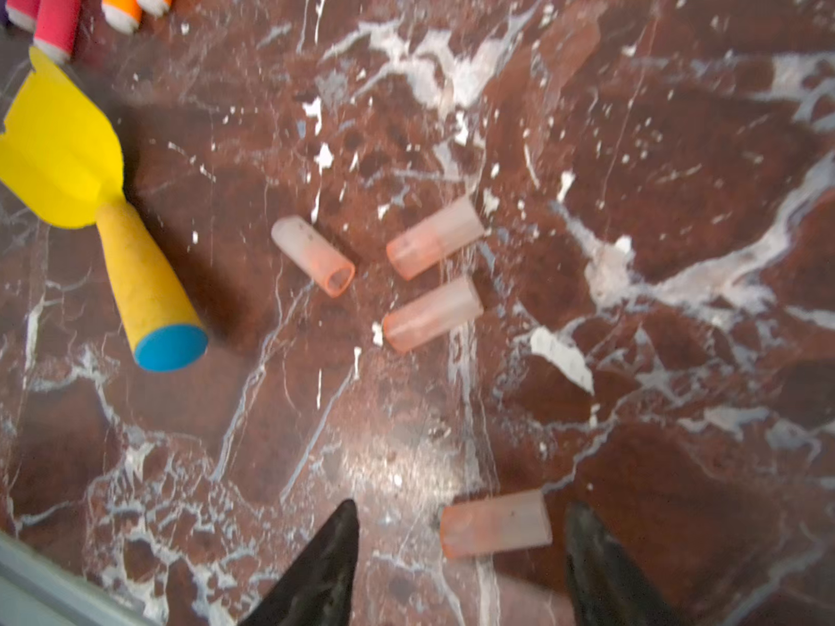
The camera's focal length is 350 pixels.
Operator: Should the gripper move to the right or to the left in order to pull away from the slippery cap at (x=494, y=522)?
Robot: left
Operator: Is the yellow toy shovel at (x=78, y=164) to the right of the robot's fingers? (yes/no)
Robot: no
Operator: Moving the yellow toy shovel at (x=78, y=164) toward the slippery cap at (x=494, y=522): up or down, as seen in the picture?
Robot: down
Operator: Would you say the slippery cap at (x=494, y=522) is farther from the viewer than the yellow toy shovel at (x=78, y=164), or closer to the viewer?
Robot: closer
